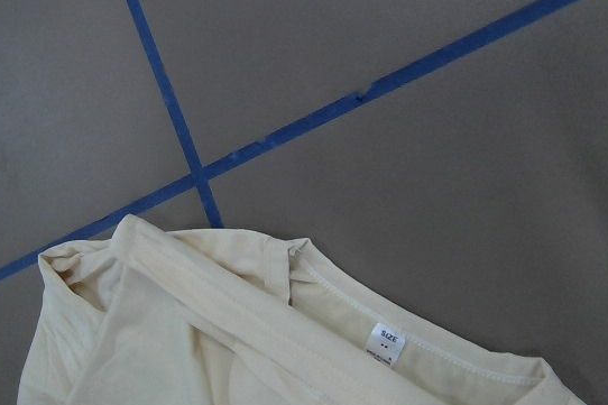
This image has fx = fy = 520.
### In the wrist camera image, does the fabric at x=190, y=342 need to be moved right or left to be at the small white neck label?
Right.

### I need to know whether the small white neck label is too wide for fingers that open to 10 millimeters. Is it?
Yes.

